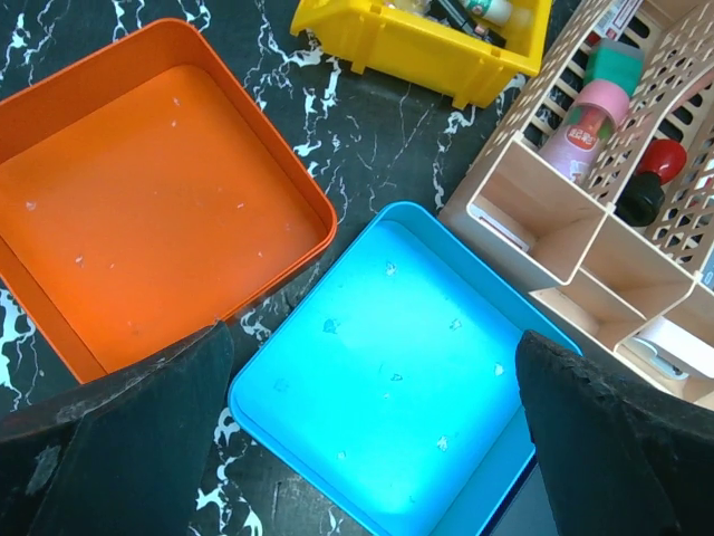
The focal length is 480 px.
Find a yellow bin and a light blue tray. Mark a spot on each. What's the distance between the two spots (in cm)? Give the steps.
Yellow bin: at (377, 36), depth ≈ 33.8 cm
Light blue tray: at (374, 391), depth ≈ 36.1 cm
Offset in the image plane ≈ 25.5 cm
Depth offset = 36.1 - 33.8 = 2.3 cm
Distance = sqrt(offset in the image plane^2 + depth offset^2) = sqrt(25.5^2 + 2.3^2) = 25.6 cm
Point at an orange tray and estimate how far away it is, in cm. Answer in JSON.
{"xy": [124, 187], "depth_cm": 34.4}
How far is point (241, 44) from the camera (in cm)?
37.9
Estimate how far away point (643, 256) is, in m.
0.337
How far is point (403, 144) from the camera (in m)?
0.395
